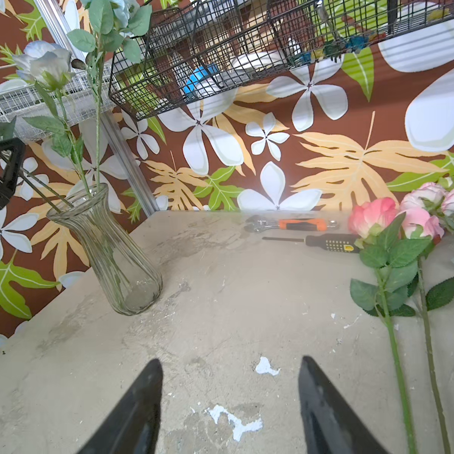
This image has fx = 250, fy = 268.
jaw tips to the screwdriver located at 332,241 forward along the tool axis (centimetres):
31
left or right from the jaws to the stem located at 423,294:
right
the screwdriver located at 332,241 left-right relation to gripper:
right
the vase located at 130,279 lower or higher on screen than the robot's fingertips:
higher
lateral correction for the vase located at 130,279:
left
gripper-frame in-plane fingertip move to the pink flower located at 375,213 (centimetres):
right by 22, down by 7
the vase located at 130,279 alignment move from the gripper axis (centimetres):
left by 18, down by 19
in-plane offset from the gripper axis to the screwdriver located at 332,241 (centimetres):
right by 17, down by 12
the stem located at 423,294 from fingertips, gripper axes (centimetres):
right by 24, down by 12, forward by 18
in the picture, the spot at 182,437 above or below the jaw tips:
below
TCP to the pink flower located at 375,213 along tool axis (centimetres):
29
